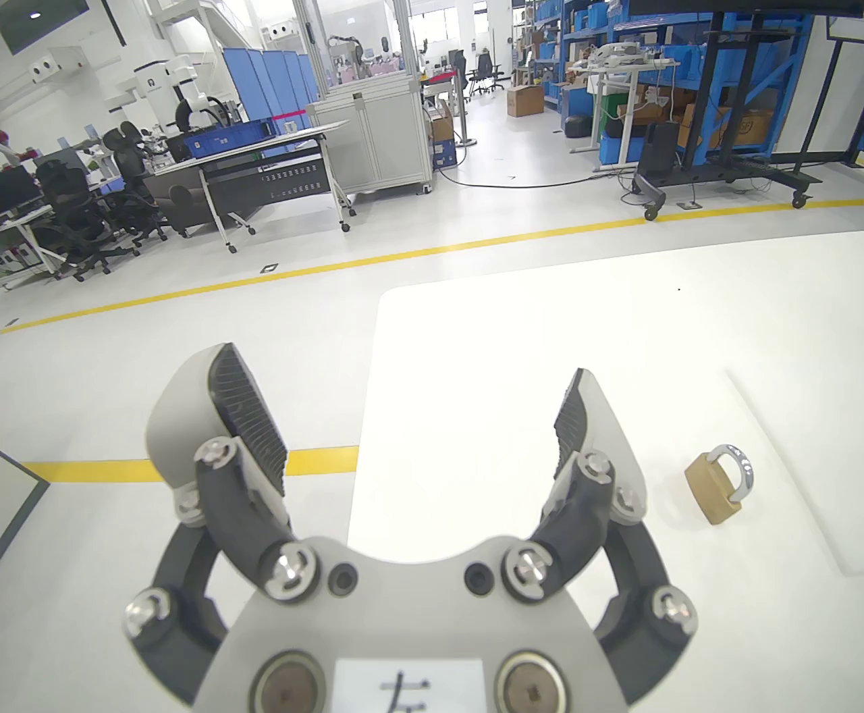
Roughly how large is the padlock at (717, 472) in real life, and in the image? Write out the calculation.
Real size ≈ 4.3 cm
Opposite edges: (706, 452), (739, 510)
Size in pixels = √((739 - 706)² + (510 - 452)²) = 67 px
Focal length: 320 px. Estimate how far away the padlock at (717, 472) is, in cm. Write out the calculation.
Distance = focal length · real size / size in pixels = 320 · 4.3 / 67 = 20.5 cm
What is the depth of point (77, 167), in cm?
299.6
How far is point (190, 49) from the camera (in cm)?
345.5
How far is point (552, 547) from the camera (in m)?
0.067
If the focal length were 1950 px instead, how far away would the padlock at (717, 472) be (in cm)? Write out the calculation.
Distance = focal length · real size / size in pixels = 1950 · 4.3 / 67 = 125.1 cm
